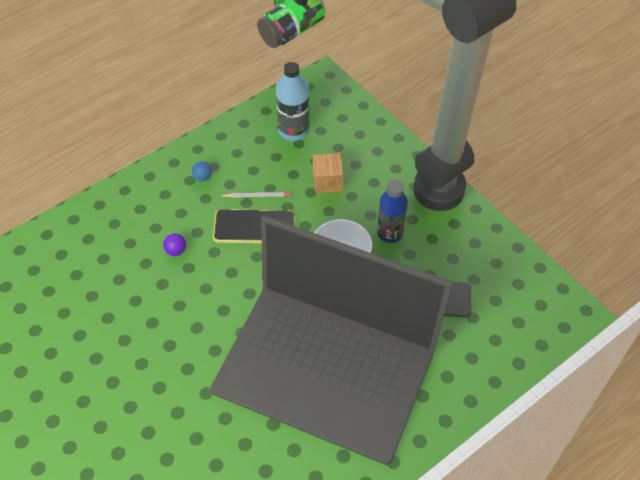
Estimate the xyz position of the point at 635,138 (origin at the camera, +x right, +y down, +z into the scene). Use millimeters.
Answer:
(1080, -347, 2995)

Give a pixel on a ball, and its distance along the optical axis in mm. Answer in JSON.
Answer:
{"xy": [174, 244], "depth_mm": 1594}

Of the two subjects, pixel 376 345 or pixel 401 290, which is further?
pixel 376 345

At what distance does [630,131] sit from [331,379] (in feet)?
6.429

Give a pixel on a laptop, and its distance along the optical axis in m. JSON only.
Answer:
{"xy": [335, 341], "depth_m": 1.514}

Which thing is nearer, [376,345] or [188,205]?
[376,345]

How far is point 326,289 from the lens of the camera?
1491mm

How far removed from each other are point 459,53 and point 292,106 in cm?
42.8

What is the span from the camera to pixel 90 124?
9.928 ft

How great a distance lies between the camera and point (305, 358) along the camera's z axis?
1.495 meters

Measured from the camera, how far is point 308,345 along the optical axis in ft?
4.950

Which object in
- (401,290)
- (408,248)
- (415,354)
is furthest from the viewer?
(408,248)

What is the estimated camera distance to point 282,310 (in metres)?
1.547

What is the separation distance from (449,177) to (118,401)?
0.706 m

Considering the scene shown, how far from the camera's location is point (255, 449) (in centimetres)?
141.7

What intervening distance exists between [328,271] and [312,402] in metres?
0.219

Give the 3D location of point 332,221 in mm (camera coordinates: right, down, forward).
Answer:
(23, -34, 1631)

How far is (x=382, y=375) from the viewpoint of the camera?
4.850 feet

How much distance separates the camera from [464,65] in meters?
1.385
